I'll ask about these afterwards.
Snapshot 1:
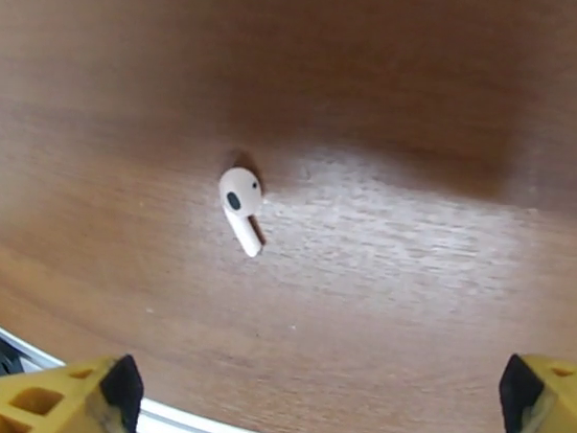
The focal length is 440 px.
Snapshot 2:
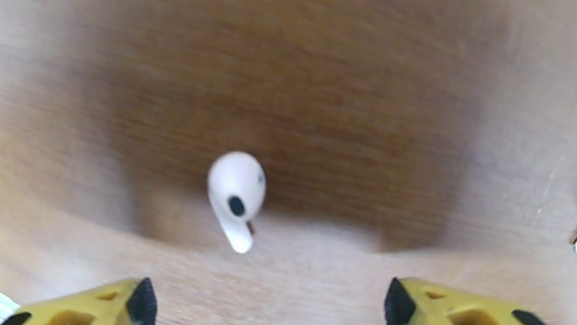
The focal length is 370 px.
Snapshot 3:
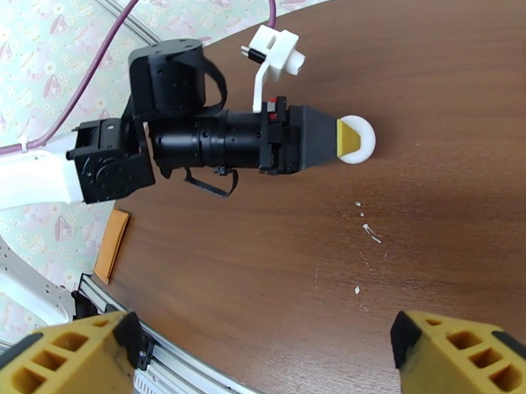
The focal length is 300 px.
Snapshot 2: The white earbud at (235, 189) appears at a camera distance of 8 centimetres.
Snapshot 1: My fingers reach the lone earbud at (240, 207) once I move 3 centimetres left, 1 centimetre up and 6 centimetres forward.
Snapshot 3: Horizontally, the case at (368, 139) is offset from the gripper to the right.
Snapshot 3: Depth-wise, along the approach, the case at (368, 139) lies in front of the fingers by 22 centimetres.
